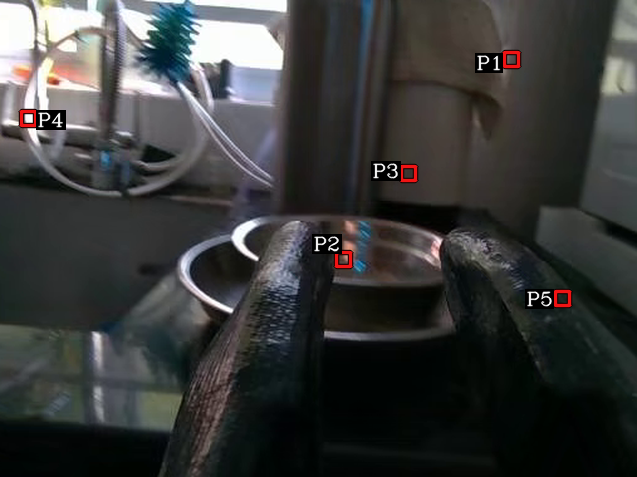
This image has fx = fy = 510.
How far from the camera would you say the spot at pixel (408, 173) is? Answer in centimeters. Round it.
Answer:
57
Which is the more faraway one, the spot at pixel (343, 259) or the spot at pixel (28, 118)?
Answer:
spot at pixel (28, 118)
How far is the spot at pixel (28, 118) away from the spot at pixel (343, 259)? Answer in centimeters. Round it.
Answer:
54
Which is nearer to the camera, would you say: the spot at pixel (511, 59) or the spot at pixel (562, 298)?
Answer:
spot at pixel (562, 298)
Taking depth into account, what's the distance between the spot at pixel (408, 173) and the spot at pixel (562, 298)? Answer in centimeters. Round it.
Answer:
51
